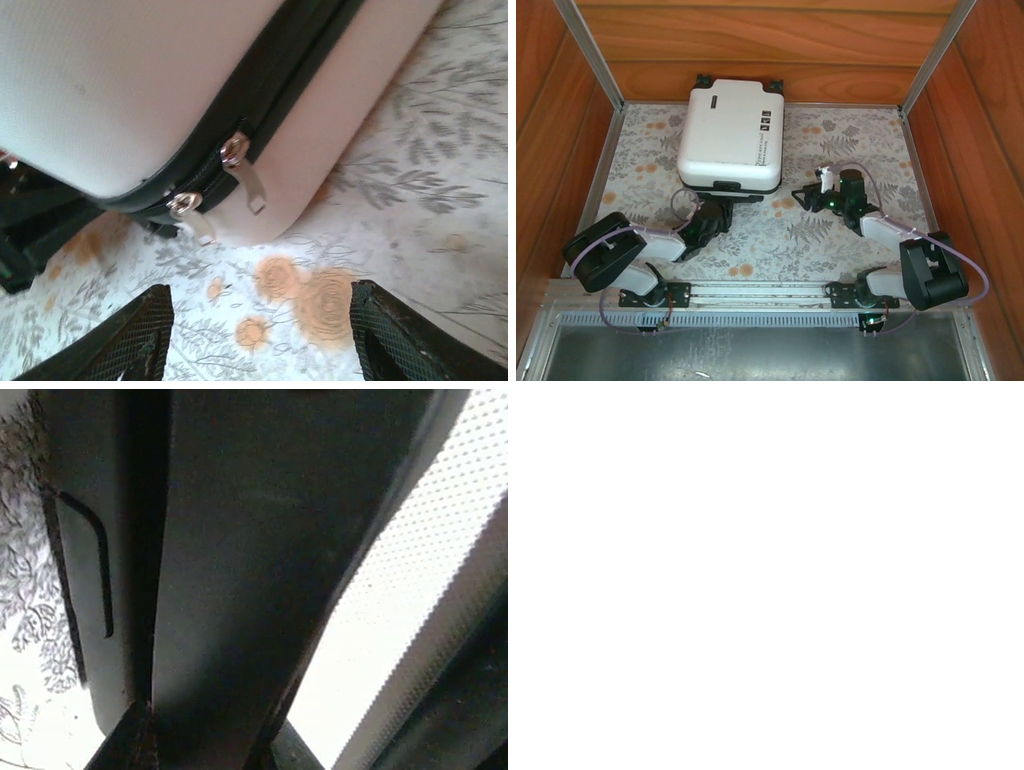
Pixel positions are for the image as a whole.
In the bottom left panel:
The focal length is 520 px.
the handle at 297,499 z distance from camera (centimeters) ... 5.5
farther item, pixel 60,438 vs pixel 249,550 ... pixel 60,438
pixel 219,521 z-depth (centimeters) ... 6.3
